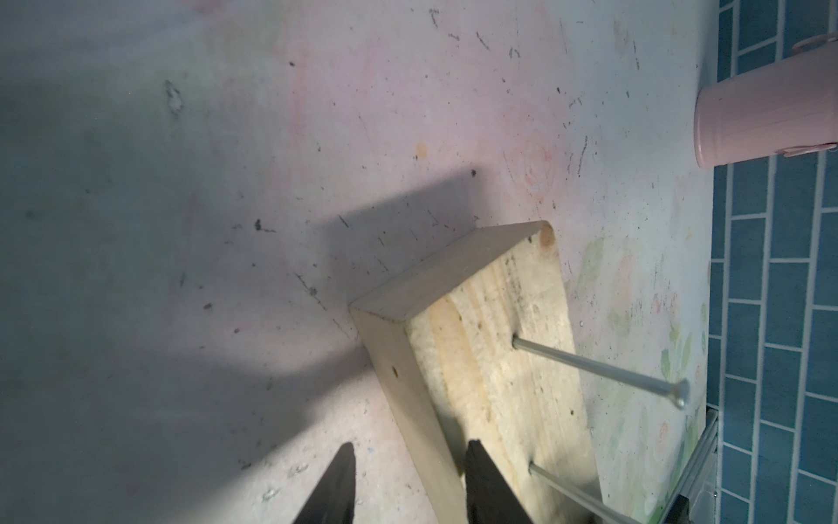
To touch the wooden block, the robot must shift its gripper 0.008 meters to the right, 0.039 meters up and 0.009 meters forward.
